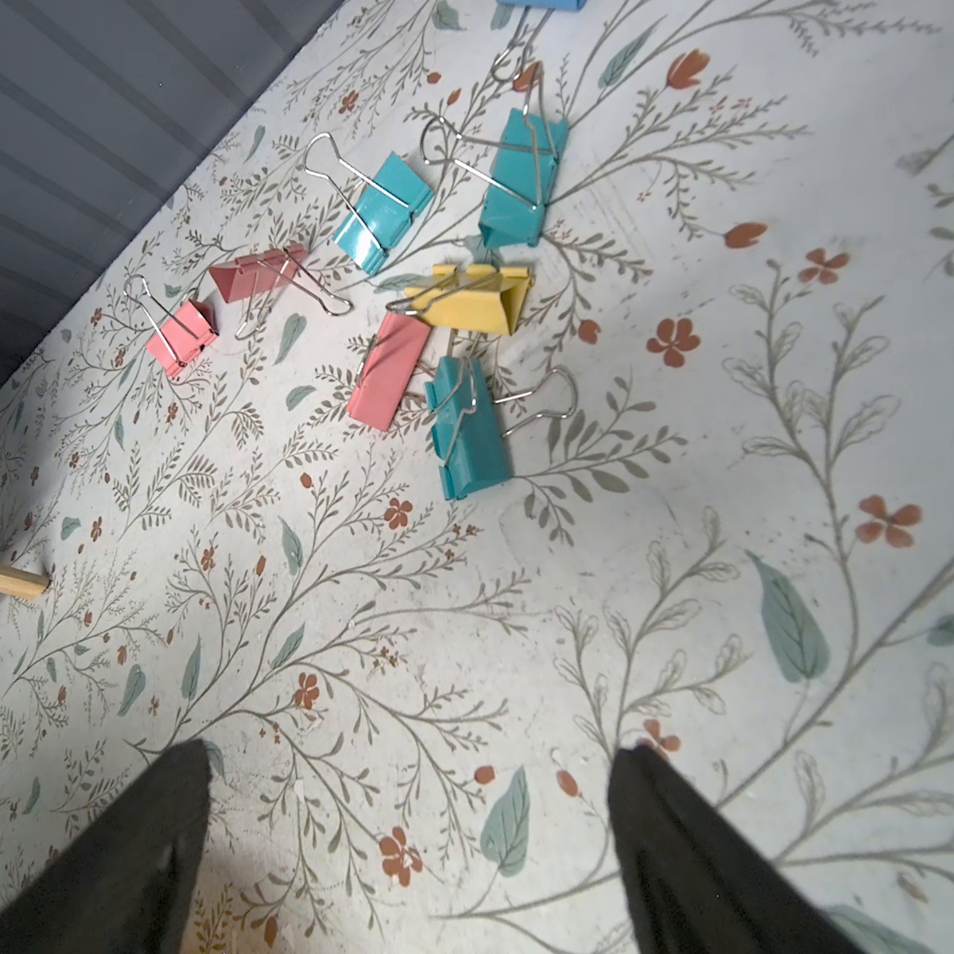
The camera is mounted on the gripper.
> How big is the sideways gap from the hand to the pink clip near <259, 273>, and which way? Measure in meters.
0.087 meters to the left.
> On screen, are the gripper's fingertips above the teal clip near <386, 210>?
No.
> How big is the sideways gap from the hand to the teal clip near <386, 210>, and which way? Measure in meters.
0.016 meters to the left.
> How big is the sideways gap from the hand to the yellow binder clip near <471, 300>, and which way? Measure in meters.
0.022 meters to the right.
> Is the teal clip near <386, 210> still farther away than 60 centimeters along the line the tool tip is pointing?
No.
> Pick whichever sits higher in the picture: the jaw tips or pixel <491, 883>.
The jaw tips.
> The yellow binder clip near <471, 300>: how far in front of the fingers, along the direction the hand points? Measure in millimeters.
About 168 millimeters.
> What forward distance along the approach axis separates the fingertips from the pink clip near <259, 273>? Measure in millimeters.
About 244 millimeters.
